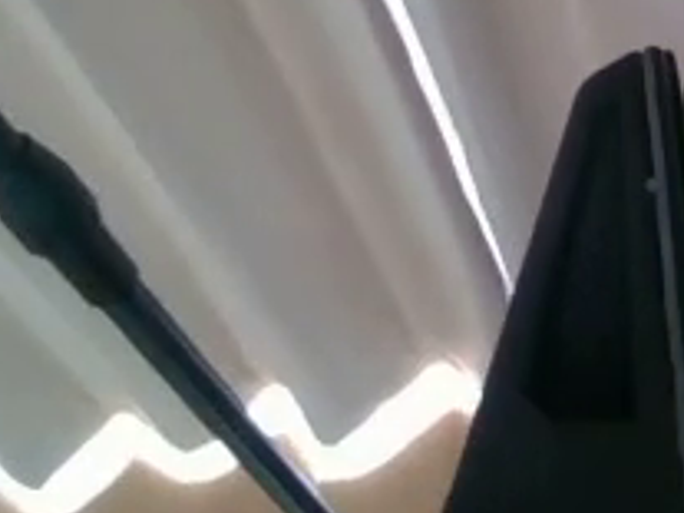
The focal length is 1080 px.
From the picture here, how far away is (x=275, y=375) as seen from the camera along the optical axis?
1111 millimetres

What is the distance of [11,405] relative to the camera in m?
1.261

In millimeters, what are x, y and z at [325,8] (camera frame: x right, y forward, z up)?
(-10, 717, 165)

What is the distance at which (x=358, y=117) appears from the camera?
823 mm

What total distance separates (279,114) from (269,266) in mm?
175

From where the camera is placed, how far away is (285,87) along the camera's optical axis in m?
0.836

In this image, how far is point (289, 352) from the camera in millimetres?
1089

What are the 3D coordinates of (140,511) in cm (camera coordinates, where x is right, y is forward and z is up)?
(-21.2, 131.5, -27.9)

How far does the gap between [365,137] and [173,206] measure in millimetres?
164

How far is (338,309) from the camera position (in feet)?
3.538

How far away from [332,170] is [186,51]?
0.183 meters

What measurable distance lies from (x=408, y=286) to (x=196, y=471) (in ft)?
1.287

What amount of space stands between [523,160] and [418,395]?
43.9 cm

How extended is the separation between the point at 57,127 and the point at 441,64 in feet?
0.912

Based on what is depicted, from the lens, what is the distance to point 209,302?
1.007m

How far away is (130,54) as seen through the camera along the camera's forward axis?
2.529 ft

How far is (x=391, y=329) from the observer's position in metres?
1.138

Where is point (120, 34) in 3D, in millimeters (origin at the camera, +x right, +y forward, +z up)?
(-143, 755, 150)
